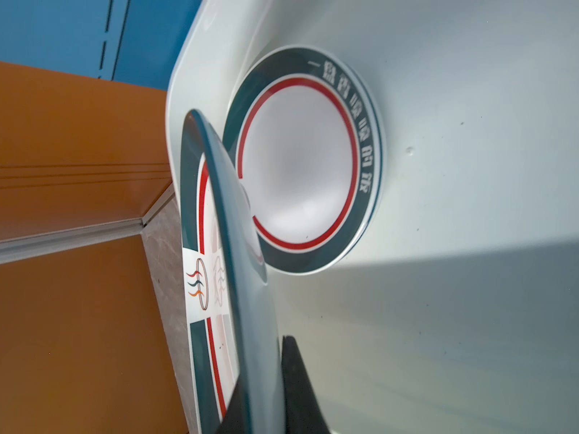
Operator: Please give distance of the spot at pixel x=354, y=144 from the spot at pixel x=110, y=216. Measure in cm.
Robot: 72 cm
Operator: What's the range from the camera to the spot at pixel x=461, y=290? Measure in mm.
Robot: 185 mm
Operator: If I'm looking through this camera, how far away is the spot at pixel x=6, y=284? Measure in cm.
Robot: 55 cm
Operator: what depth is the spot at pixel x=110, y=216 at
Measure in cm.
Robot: 65 cm
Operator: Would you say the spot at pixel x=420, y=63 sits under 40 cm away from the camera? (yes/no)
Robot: Yes
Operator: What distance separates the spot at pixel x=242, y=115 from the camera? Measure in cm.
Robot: 27 cm
